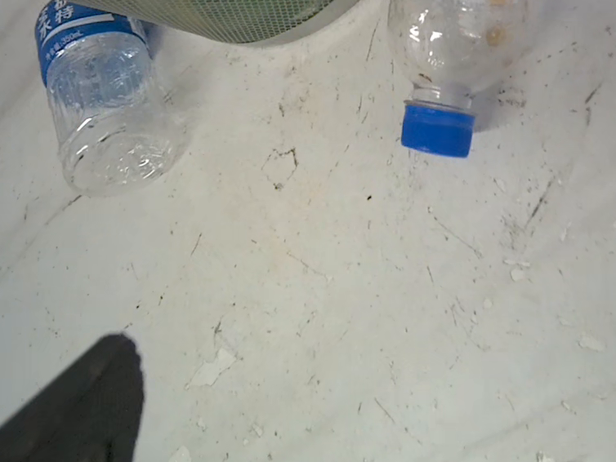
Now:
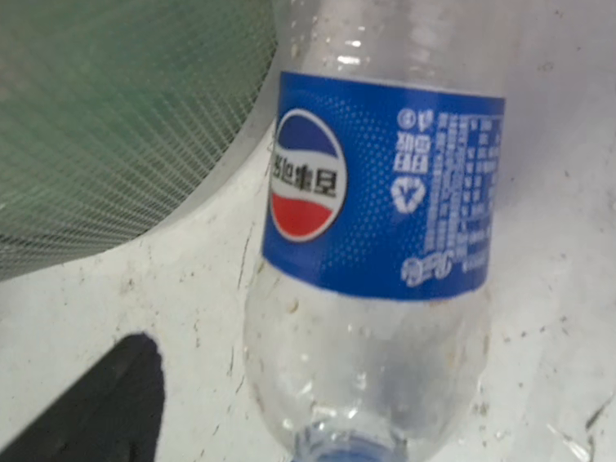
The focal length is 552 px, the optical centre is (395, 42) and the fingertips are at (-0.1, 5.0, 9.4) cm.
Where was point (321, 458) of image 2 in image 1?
[429, 92]
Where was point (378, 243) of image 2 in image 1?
out of view
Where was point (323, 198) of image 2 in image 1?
out of view
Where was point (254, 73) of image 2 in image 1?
out of view
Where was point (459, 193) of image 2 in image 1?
out of view
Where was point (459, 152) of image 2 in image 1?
out of view
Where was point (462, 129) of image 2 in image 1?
out of view
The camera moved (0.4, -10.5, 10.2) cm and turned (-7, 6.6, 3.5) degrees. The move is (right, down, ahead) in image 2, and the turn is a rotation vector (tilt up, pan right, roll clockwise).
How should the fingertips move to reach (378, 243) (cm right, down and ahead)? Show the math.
In image 1: out of view, so can't triangulate
Depth by eye ≈ 11.3 cm
Right of the camera ≈ -0.3 cm
Down from the camera ≈ 3.9 cm
From the fingertips = (right, down, depth) − fingertips = (-0.3, 3.9, 11.3) − (-0.1, 5.0, 9.4) = (-0.2, -1.1, 1.9) cm
Would closing now pinch that exact spot? no
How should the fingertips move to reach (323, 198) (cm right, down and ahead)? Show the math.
In image 1: out of view, so can't triangulate
Depth by eye ≈ 11.6 cm
Right of the camera ≈ -1.5 cm
Down from the camera ≈ 3.1 cm
From the fingertips = (right, down, depth) − fingertips = (-1.5, 3.1, 11.6) − (-0.1, 5.0, 9.4) = (-1.4, -1.9, 2.2) cm
Would closing now pinch that exact spot? no
